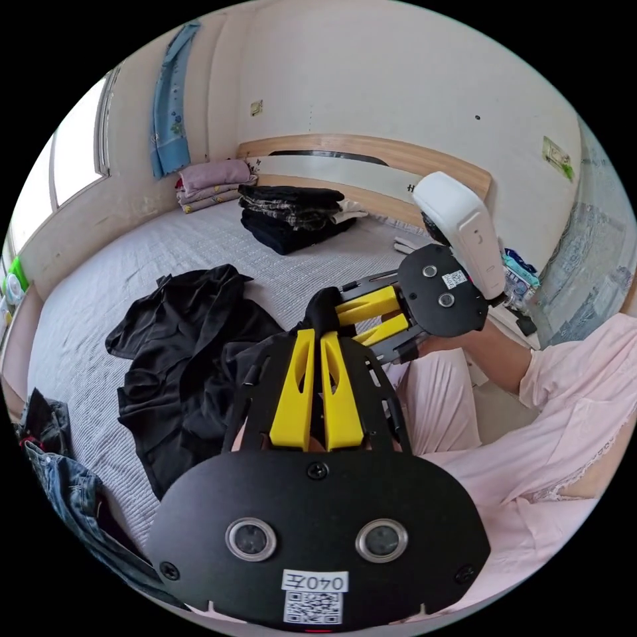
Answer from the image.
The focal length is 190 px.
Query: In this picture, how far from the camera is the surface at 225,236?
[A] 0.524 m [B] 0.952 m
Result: B
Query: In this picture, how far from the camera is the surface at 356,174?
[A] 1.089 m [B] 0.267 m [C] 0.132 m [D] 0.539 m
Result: A
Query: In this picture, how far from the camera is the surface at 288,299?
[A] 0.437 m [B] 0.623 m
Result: B
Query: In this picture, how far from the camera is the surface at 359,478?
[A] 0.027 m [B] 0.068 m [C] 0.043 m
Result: C
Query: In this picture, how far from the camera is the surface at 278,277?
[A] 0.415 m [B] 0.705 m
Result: B
